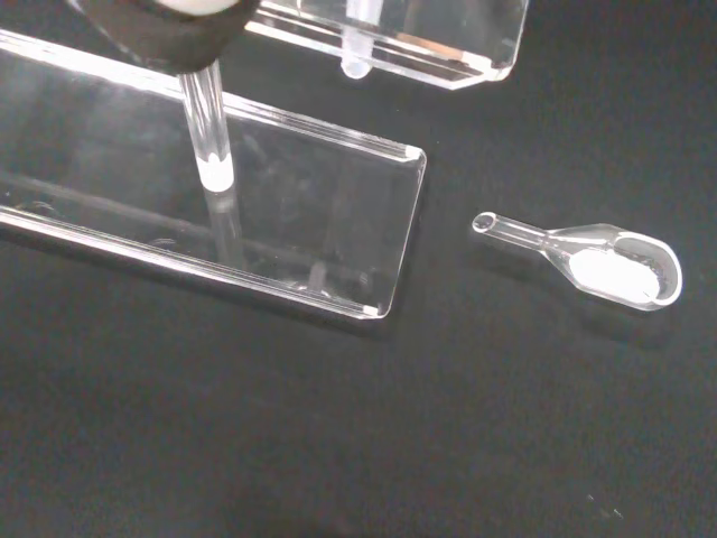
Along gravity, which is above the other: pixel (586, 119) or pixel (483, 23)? Pixel (483, 23).
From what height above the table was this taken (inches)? 12.5in.
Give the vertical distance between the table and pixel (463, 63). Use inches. 7.2in.
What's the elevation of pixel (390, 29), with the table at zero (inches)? 7.2in.
